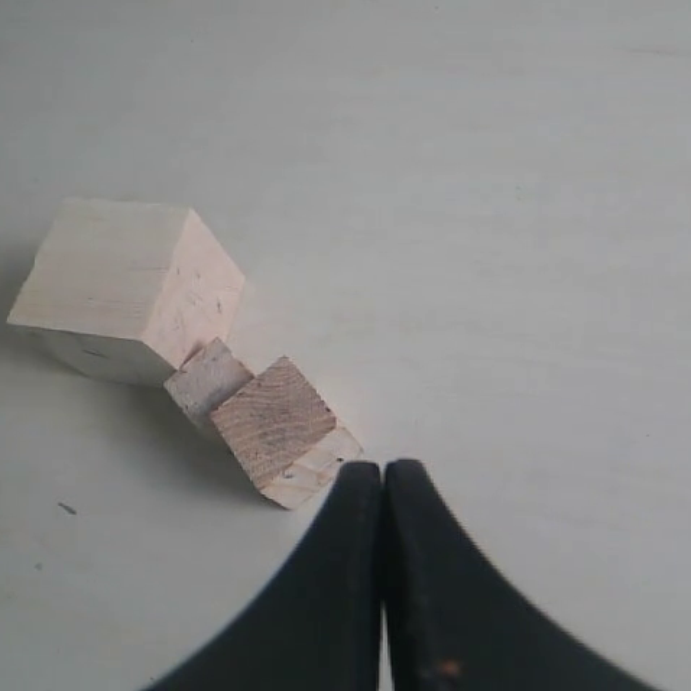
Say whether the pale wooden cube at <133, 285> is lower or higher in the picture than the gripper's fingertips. Higher
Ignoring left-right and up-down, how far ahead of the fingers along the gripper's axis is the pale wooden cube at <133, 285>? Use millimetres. 244
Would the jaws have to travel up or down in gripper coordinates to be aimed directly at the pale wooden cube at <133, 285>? down
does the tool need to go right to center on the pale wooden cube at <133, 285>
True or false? False
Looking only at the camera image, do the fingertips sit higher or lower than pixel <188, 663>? Higher
